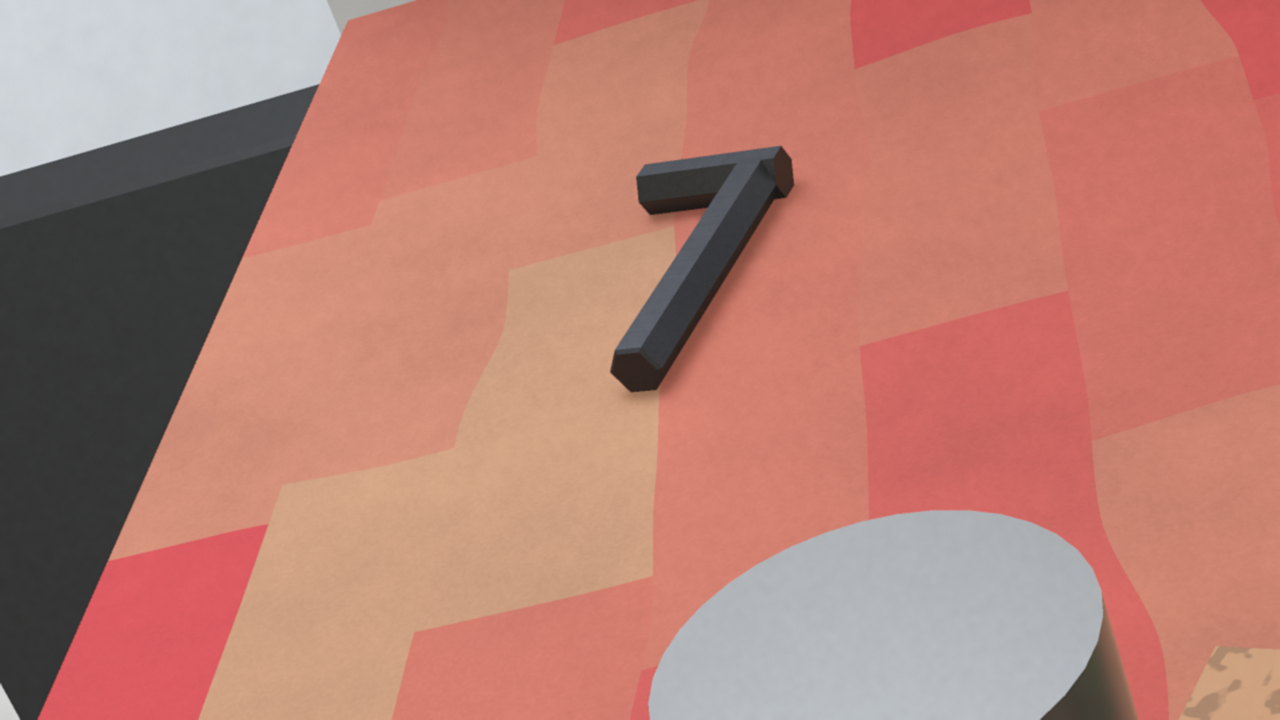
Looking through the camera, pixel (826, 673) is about 0.20 m away.
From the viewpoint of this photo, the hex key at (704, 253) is 0.42 m away.
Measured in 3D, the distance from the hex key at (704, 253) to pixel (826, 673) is 0.23 m.
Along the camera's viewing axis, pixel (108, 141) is 2.84 m out.
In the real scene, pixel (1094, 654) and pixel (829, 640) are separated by 0.02 m, point to point.
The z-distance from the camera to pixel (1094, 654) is 0.19 m.
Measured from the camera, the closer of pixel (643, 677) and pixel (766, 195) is pixel (643, 677).
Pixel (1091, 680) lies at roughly 0.19 m from the camera.
